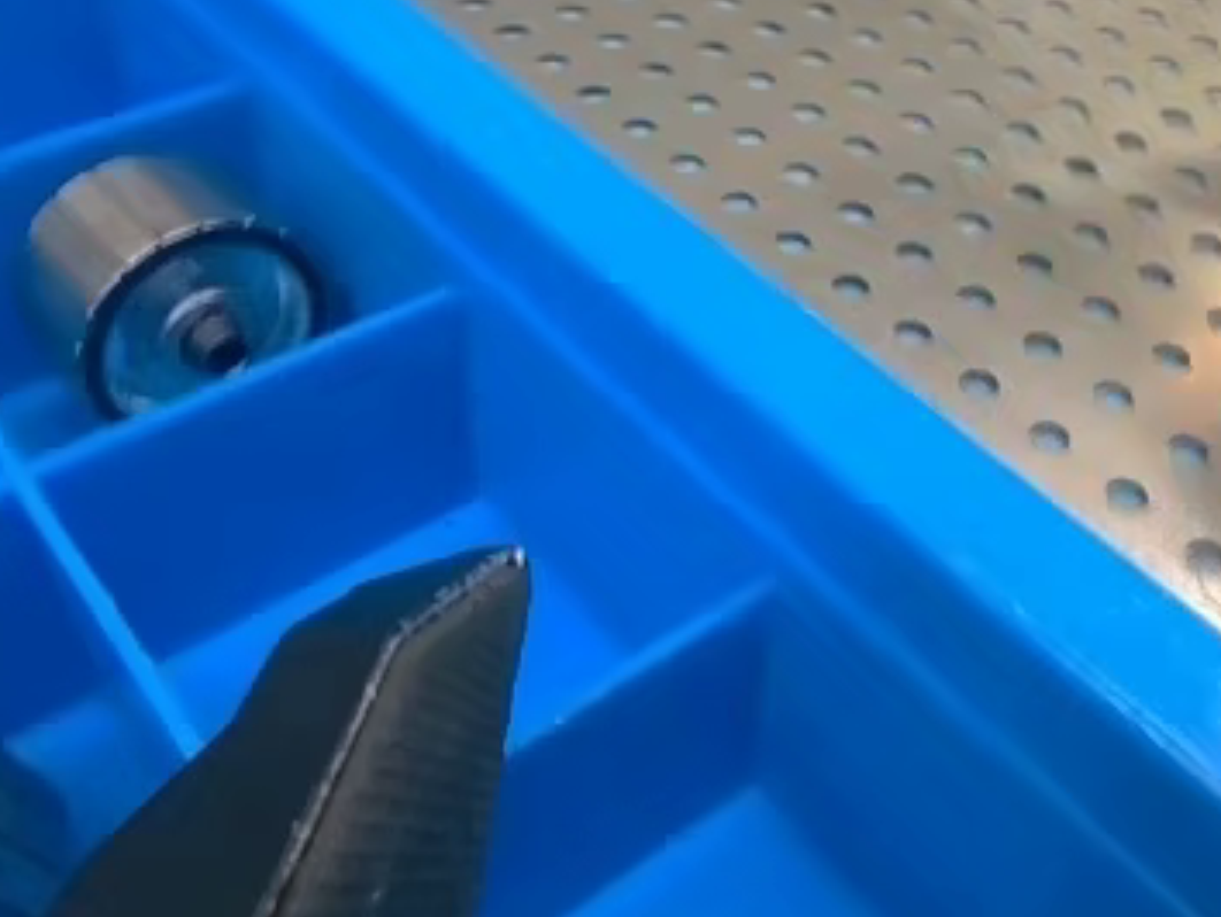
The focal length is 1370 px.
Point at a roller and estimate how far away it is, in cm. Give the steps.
Location: (177, 277)
Edge pixels: (51, 320), (265, 225)
Span in the image = sqrt((265 - 51)**2 + (320 - 225)**2) = 234 px
True span ~ 2.8 cm
Depth = focal length * true span / span in the image = 1370 * 2.8 / 234 = 16.4 cm
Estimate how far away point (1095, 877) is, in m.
0.11
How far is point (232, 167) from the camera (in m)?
0.19
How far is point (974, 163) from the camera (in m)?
0.25
